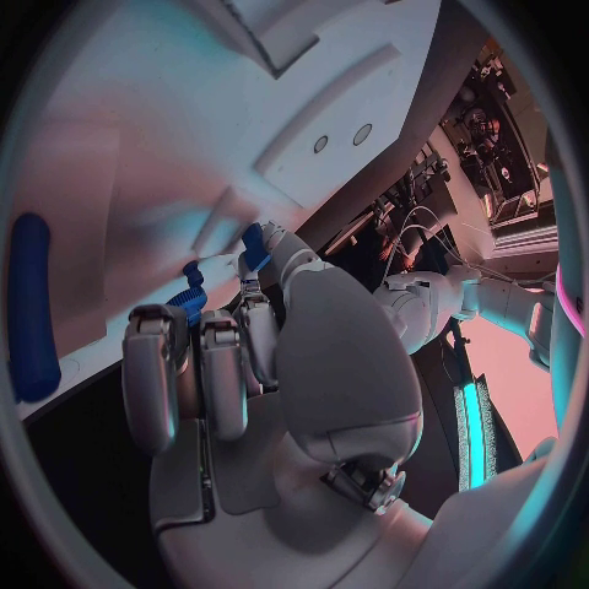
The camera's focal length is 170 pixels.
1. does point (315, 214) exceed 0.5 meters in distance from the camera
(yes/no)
no
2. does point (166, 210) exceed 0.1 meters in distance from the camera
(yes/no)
no
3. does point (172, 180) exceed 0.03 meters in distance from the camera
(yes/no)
yes
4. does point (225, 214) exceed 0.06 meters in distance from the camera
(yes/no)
yes
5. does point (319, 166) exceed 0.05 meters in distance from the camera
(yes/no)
yes
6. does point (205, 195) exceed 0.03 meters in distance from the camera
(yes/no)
yes
